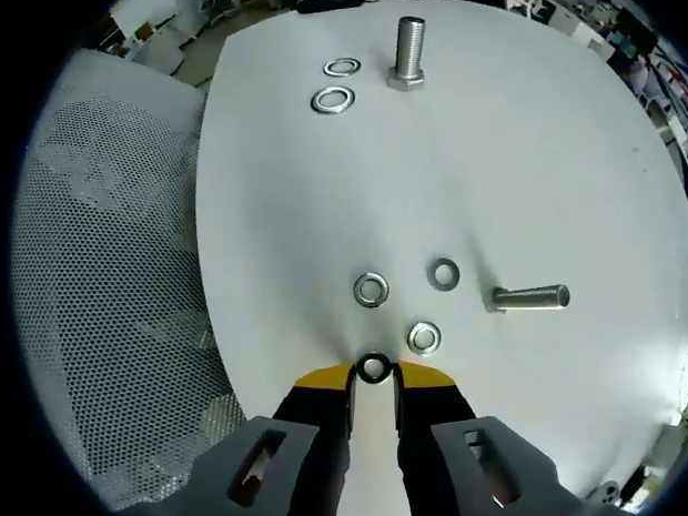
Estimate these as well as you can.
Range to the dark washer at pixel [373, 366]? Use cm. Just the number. 11.9
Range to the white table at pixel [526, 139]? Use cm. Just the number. 13.2
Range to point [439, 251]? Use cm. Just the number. 12.6
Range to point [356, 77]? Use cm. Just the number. 16.2
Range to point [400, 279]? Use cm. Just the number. 12.6
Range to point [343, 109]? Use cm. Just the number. 15.4
